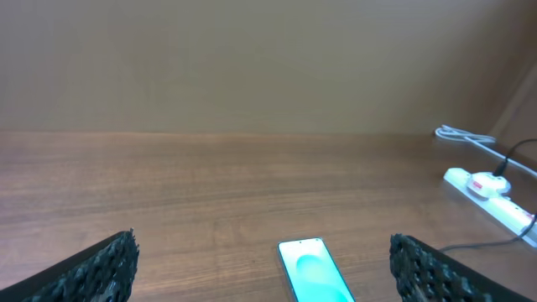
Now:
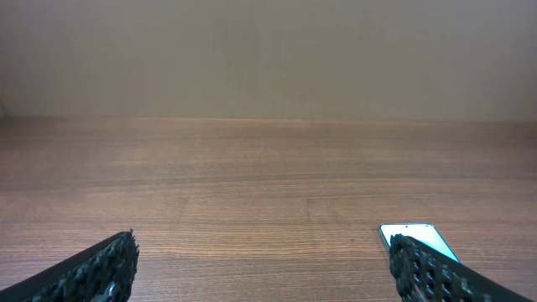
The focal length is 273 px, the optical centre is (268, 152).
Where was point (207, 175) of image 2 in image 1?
[109, 203]
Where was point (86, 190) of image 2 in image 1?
out of view
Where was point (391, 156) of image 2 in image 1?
[294, 171]
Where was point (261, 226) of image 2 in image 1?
[166, 256]
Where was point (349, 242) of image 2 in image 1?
[250, 263]
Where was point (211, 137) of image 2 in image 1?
[115, 156]
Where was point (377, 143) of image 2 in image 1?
[284, 158]
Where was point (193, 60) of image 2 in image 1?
[91, 72]
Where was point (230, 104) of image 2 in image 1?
[137, 118]
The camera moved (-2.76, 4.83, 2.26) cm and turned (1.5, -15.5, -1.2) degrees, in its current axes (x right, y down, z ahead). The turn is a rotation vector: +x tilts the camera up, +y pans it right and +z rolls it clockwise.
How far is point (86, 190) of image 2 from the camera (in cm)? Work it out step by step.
Same point in image 1: out of view, so can't triangulate
Depth by eye: about 39.6 cm
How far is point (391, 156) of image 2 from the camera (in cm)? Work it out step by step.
Same point in image 1: (294, 171)
Lens distortion: small
Corrected for the turn = (294, 171) rotated by (-1.5, 15.5, 1.2) degrees = (372, 181)
Shift in y = 181 - 156 = 25 px
Pixels from centre = 181 - 152 = 29 px
Depth = (focal length * move down - pixels from centre * move ahead) / shift = (273 * 4.83 - 29 * 2.26) / 25 = (1318.59 - 65.54) / 25 = 1253.05 / 25 = 50.1 cm
